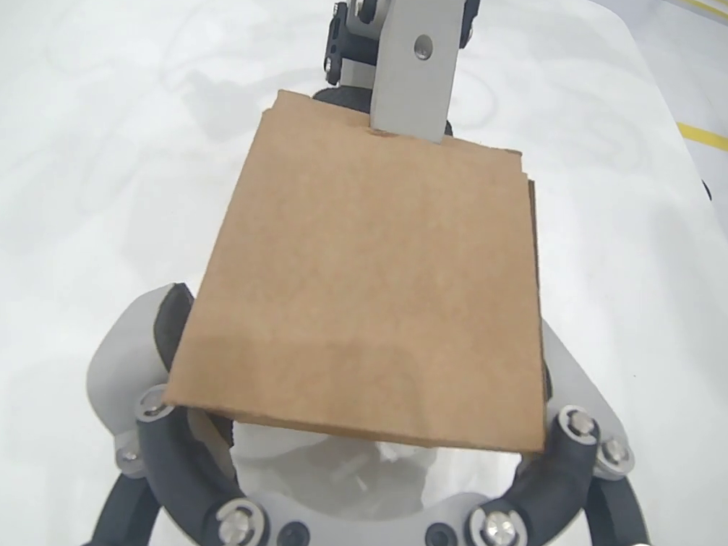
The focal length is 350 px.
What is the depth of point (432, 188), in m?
0.093
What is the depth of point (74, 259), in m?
0.150
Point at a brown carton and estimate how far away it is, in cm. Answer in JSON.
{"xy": [368, 296], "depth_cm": 7.9}
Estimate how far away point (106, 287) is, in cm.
14.7
